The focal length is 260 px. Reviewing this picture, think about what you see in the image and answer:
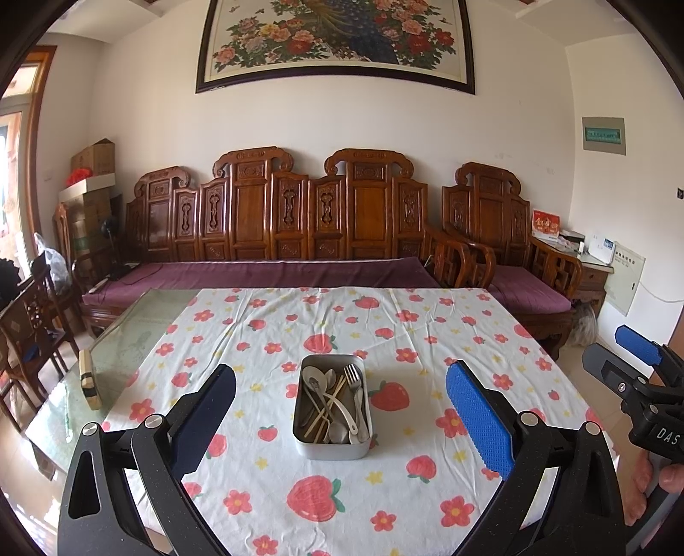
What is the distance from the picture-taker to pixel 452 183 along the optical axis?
145.7cm

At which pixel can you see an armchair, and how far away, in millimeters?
(513,257), 1502 millimeters

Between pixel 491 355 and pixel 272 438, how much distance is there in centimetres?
54.4

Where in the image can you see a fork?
(356,385)

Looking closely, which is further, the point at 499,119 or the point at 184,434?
the point at 499,119

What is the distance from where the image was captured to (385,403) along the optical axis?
0.468m

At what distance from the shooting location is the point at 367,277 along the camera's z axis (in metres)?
1.271

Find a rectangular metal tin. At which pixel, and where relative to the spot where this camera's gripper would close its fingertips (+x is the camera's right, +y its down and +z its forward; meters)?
(331, 445), offset (-0.014, 0.187, 0.202)

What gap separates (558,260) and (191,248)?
2.304 meters

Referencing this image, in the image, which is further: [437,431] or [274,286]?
[274,286]

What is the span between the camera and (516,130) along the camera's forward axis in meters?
1.267

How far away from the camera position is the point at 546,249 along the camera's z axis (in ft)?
4.180

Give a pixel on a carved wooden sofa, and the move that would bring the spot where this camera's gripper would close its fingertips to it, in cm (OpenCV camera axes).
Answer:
(278,240), offset (-36.9, -33.3, 135.9)

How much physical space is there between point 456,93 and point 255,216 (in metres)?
1.511

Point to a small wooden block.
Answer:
(89, 379)

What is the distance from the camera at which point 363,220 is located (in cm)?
147.3

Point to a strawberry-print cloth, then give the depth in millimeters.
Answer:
[428, 338], 656 millimeters

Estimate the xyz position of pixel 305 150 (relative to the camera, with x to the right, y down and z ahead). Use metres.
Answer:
(-0.212, -0.831, 1.392)

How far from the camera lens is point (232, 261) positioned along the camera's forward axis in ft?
4.841

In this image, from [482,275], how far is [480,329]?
49.5 centimetres

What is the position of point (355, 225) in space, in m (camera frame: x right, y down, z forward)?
(0.077, -0.379, 1.479)

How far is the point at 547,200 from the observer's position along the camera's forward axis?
4.670ft

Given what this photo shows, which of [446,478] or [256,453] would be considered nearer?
[446,478]
